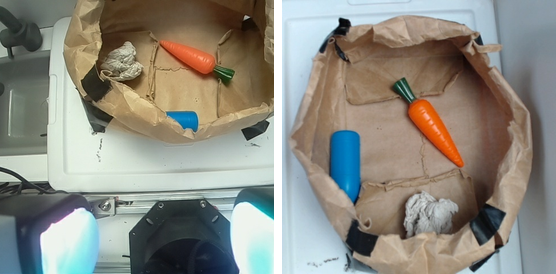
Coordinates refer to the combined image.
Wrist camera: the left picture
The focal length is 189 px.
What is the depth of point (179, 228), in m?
0.231
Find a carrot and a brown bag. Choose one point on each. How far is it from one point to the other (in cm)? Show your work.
Carrot: at (191, 56), depth ≈ 27.9 cm
Brown bag: at (155, 123), depth ≈ 16.8 cm
Offset in the image plane ≈ 12.2 cm
Depth offset = 27.9 - 16.8 = 11.1 cm
Straight-line distance = √(offset in the image plane² + depth offset²) = √(12.2² + 11.1²) = 16.5 cm
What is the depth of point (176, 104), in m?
0.292
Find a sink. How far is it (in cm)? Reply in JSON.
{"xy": [18, 114], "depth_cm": 33.0}
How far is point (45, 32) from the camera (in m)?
0.318
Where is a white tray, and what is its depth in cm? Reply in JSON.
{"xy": [184, 162], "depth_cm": 28.2}
